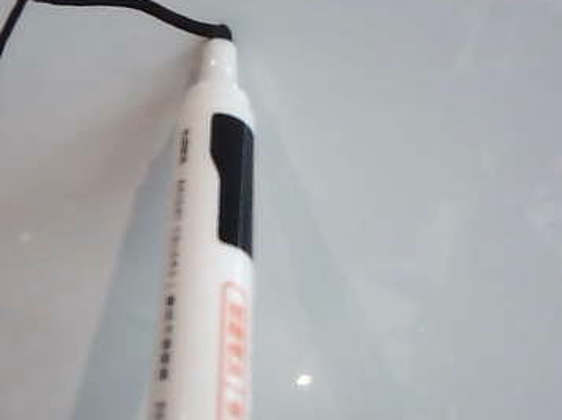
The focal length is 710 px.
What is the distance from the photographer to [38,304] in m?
0.173

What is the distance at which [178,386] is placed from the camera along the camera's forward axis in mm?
101

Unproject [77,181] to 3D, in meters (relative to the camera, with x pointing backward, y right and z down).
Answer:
(-0.163, -0.046, -0.006)

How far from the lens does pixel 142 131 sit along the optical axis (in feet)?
0.519

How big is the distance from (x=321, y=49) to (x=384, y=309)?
60 millimetres

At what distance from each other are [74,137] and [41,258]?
1.23 inches

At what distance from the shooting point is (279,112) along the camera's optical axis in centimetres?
15.4

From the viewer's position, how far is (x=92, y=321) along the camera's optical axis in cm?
17.3

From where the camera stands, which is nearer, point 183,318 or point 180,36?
point 183,318

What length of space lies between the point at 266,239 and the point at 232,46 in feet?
0.141

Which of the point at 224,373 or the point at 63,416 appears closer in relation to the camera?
the point at 224,373

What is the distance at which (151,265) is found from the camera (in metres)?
0.167

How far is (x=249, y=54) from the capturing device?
0.151 metres

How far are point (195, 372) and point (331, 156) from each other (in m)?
0.068

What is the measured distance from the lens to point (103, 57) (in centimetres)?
15.4

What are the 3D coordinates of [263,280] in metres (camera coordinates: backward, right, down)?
(-0.165, -0.004, 0.016)

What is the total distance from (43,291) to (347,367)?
0.249ft

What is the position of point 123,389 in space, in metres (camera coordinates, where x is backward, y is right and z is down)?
(-0.178, -0.040, 0.045)

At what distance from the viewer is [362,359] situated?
0.169 meters

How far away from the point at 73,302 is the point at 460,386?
95 millimetres
